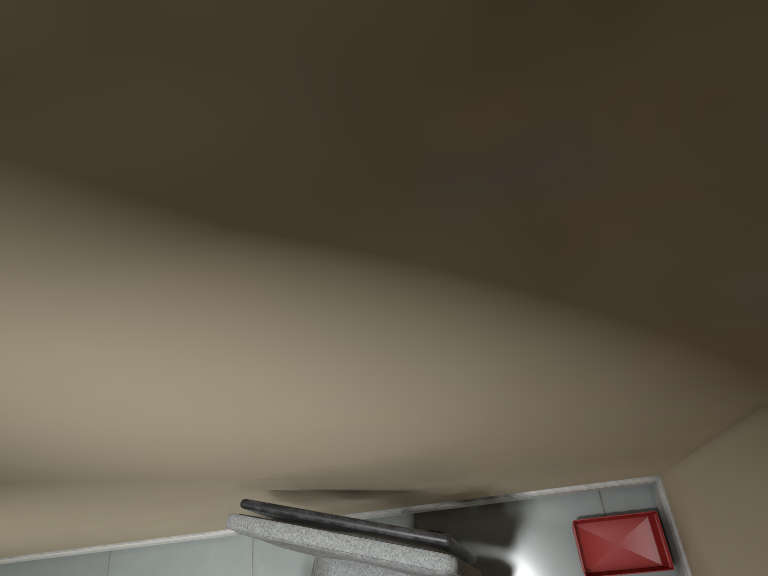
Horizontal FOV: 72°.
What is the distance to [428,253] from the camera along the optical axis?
0.318 meters

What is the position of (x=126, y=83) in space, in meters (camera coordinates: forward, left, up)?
(0.192, 0.094, 0.074)

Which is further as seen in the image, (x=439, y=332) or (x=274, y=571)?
(x=274, y=571)

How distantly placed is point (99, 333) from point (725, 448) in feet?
3.598

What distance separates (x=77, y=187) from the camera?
0.239 m

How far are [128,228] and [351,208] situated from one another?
114 millimetres

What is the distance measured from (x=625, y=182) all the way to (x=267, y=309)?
0.235m

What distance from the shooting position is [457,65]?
19.9 cm

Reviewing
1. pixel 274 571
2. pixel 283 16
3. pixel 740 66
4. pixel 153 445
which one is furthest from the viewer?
pixel 274 571

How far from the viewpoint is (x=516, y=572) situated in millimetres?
1642

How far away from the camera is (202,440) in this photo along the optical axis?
2.221 feet

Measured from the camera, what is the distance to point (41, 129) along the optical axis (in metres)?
0.207

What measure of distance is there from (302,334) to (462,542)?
1.564 m

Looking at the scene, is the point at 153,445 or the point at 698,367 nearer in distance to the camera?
the point at 698,367

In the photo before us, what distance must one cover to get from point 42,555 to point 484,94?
247.4 centimetres

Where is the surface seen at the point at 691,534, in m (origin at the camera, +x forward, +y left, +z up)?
(1.363, -0.794, -0.636)

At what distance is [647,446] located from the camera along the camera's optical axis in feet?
3.477

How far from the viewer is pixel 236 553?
1899mm

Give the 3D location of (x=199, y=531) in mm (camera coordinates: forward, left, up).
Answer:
(1814, 634, -836)

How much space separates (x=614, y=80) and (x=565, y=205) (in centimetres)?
8.4

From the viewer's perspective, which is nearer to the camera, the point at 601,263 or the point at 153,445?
the point at 601,263

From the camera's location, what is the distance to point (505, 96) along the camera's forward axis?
214mm

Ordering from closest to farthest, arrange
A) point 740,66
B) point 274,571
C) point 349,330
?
point 740,66
point 349,330
point 274,571
